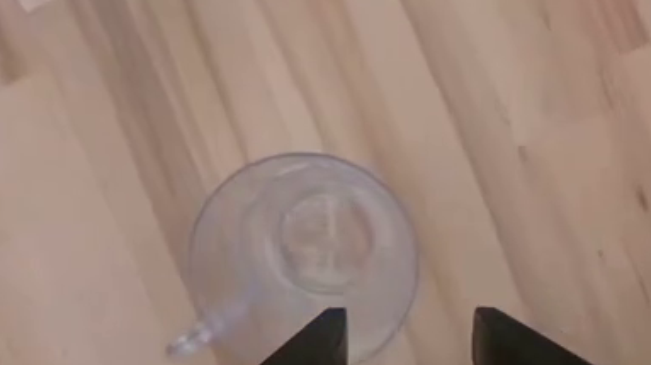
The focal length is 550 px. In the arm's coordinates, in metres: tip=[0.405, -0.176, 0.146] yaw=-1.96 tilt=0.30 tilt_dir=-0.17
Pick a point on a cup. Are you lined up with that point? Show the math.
Cup: pixel (308, 257)
Where the gripper would land: (411, 254)
Error right in the picture ≈ -0.047 m
Error up in the picture ≈ -0.001 m
Picture right, in the arm's axes = (cos(yaw), sin(yaw)) = (cos(-1.96), sin(-1.96)) = (-0.379, -0.925)
Picture up, in the arm's axes = (-sin(yaw), cos(yaw)) = (0.925, -0.379)
Move = error right × picture right + error up × picture up = -0.047 × (-0.379, -0.925) + (-0.001) × (0.925, -0.379) = (0.017, 0.044) m
Goal = tip + move = (0.405, -0.176) + (0.017, 0.044) = (0.422, -0.132) m
Distance to move = √(0.017² + 0.044²) = 0.047 m
Lined up (within 0.02 m)? 0.047 ≥ 0.02, so no
